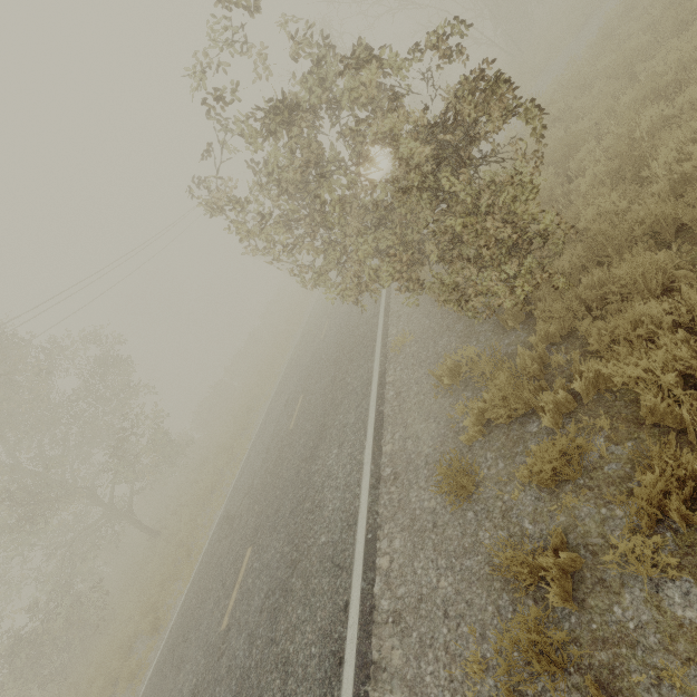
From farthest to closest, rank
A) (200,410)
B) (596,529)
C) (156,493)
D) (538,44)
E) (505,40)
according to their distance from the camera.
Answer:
(200,410) > (156,493) > (505,40) > (538,44) > (596,529)

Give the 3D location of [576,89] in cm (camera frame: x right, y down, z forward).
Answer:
(610, -694, 957)

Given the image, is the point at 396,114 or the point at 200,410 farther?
the point at 200,410

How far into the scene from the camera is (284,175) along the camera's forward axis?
5889 millimetres

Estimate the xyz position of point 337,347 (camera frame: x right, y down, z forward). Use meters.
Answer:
(-0.38, -0.04, 12.22)

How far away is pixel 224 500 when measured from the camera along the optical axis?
40.6 ft

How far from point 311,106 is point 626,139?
212 inches

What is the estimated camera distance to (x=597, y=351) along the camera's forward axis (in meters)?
4.47

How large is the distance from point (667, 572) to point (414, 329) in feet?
21.5

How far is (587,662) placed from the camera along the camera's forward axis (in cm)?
271

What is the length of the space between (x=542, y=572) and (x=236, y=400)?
71.0 ft

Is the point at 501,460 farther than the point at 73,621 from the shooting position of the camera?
No

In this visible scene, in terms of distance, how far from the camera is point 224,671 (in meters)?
5.78

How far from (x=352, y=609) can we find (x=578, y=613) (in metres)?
2.77

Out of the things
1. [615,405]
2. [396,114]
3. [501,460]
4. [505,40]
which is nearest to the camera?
[615,405]

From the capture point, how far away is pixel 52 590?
525 inches

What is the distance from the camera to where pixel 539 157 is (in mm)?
4337

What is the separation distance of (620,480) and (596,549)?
676 millimetres

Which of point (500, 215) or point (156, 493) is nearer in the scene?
point (500, 215)

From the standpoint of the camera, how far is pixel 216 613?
7.21 meters

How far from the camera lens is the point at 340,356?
11.4 m

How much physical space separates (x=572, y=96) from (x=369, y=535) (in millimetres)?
11475

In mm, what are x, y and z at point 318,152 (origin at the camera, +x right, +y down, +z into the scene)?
(-498, -3234, 5878)
